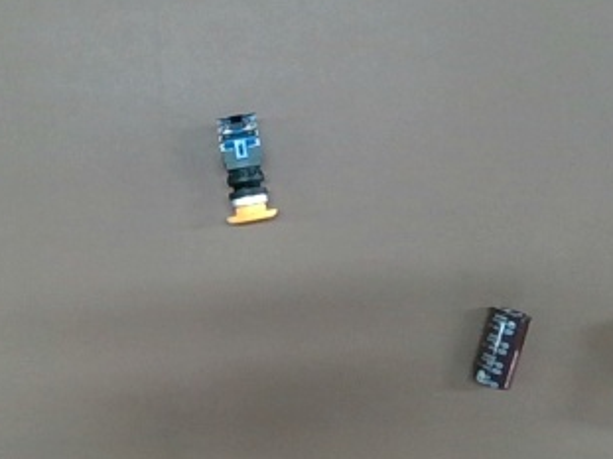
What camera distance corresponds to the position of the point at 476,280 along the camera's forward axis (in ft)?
2.08

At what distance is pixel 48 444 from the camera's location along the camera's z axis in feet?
2.01

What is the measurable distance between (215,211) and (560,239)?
27.9 cm

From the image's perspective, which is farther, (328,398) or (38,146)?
(328,398)

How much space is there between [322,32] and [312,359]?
0.856ft

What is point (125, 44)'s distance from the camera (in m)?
0.58

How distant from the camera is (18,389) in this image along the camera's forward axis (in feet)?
1.99

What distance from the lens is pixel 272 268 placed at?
2.020 feet

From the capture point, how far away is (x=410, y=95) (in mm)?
612

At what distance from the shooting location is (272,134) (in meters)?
0.60

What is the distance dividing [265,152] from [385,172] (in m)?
0.10

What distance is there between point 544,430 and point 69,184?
441mm

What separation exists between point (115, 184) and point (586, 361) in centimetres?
41.2

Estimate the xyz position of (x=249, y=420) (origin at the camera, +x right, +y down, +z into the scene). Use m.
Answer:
(-0.048, 0.159, 0.628)

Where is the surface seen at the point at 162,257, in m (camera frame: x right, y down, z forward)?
(-0.116, 0.022, 0.606)

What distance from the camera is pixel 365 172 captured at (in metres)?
0.61

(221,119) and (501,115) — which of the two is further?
(501,115)

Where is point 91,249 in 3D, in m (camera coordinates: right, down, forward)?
(-0.173, 0.016, 0.599)

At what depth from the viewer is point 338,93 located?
0.61 metres

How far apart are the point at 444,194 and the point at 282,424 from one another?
0.23 m

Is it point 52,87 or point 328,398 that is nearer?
point 52,87
